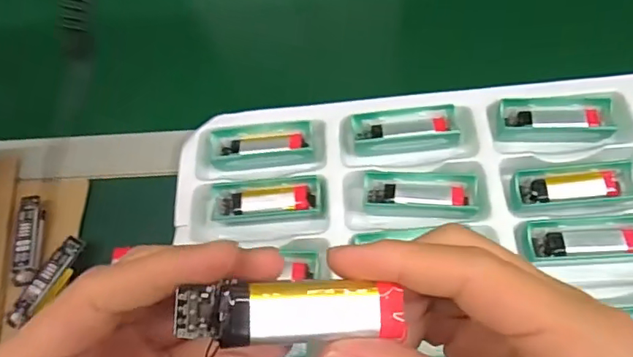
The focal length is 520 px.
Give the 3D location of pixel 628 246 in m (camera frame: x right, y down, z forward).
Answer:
(0.204, 0.045, 0.332)

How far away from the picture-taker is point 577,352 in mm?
138

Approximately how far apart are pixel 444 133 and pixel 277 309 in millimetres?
264

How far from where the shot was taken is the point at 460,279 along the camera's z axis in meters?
0.15

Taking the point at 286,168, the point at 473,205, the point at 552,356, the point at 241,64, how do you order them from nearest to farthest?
1. the point at 552,356
2. the point at 473,205
3. the point at 286,168
4. the point at 241,64

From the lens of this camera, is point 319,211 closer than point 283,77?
Yes

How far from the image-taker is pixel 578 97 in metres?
0.38

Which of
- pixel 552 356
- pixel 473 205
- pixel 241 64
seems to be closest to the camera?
pixel 552 356

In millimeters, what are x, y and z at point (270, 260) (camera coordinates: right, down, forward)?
(-15, 26, 166)

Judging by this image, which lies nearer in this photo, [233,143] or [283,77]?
[233,143]

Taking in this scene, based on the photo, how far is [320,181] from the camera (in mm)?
377

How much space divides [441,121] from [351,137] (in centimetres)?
6.9

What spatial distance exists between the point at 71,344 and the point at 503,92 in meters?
0.34

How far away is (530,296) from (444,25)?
3.541 feet

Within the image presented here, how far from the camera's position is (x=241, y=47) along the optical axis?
1089mm

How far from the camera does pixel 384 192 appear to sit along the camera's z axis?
1.228ft

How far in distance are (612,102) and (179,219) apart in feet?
1.07

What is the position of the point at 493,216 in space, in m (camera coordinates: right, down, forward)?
(0.121, 0.026, 0.351)

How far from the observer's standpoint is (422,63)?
3.903ft

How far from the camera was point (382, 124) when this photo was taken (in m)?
0.39

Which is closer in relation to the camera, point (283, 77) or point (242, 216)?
point (242, 216)

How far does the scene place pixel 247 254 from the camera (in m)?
0.16

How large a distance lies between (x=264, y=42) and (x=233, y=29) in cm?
7.0
